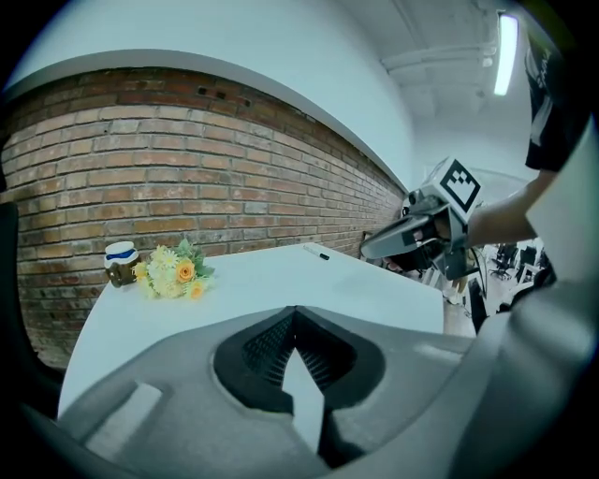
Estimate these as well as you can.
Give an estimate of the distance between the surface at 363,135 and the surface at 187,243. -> 1.180 metres
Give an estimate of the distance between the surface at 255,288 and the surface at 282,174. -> 0.558 metres
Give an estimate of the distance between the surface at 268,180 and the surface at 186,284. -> 0.544 metres
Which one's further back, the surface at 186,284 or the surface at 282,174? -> the surface at 282,174
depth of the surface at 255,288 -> 0.312 metres
